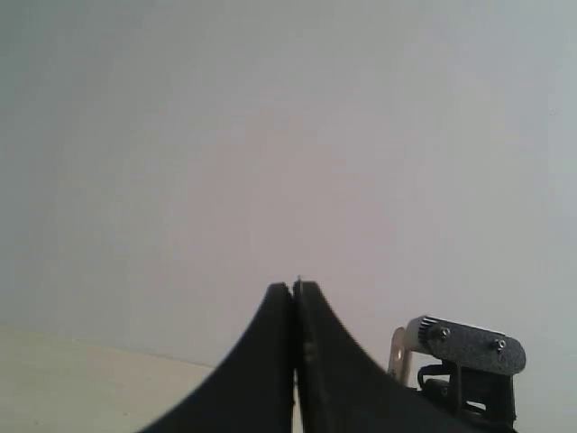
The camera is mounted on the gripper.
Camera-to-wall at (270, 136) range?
54.1 cm
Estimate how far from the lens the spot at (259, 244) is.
55.1 cm
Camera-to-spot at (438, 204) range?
52.6 cm
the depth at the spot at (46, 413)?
43.8 cm
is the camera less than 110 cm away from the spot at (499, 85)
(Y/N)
Y
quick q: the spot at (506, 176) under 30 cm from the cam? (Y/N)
N
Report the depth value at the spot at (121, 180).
56.3 cm
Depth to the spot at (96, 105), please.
56.0 cm
